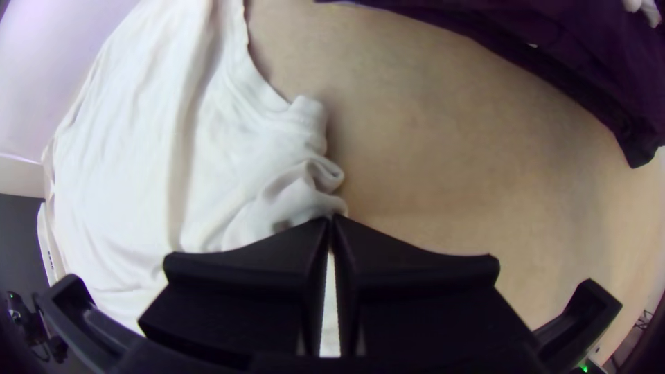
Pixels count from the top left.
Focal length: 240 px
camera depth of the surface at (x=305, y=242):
6.6 centimetres
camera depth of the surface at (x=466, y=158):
11.8 centimetres
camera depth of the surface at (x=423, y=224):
11.8 centimetres
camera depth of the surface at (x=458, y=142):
11.9 centimetres
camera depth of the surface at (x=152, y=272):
13.8 centimetres
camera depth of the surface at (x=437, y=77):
12.6 centimetres
